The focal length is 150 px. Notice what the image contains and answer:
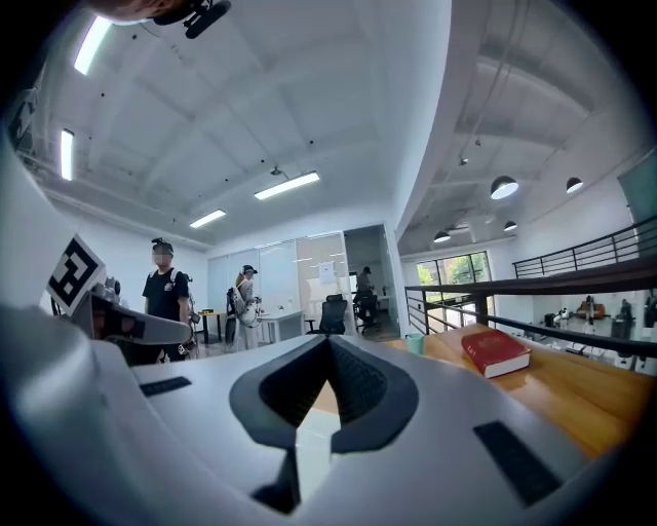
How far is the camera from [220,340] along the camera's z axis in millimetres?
3274

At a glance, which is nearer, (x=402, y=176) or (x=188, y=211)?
(x=402, y=176)

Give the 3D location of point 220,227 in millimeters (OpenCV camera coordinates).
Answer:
(-3419, -981, 4203)

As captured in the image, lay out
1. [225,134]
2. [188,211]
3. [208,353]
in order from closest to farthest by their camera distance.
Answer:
[225,134] → [208,353] → [188,211]

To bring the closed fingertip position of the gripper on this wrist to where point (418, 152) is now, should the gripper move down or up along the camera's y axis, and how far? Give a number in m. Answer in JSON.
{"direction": "up", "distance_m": 1.080}

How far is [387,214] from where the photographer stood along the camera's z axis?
302.5 centimetres

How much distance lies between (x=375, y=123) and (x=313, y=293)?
3.415m

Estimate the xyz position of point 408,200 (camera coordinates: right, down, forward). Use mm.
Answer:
(1054, -778, 1868)

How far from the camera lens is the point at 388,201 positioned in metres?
3.053

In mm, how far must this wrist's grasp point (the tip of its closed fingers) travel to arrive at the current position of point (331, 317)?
2748

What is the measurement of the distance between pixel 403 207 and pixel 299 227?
2.291m

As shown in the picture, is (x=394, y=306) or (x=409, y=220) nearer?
(x=409, y=220)

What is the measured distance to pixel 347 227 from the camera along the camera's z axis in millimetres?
3212

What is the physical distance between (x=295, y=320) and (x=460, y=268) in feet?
21.342

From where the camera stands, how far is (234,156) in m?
2.366

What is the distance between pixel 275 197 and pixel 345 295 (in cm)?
285.2

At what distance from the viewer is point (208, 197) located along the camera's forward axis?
3.126 meters

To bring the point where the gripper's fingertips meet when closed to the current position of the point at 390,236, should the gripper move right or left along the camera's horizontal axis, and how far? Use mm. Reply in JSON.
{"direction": "right", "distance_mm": 1229}

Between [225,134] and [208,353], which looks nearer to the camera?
[225,134]

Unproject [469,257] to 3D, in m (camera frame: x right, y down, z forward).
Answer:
(5.844, -0.063, 5.128)

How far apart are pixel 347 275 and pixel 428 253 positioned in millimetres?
3858

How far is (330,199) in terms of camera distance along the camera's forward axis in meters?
3.415

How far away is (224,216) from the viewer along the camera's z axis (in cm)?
388.0

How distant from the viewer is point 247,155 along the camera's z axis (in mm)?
2420

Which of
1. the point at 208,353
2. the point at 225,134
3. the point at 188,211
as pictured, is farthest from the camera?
the point at 188,211

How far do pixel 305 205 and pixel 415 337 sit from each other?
3.530 meters

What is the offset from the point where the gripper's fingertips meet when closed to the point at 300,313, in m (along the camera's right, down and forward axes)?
(-0.585, 1.067, 2.905)
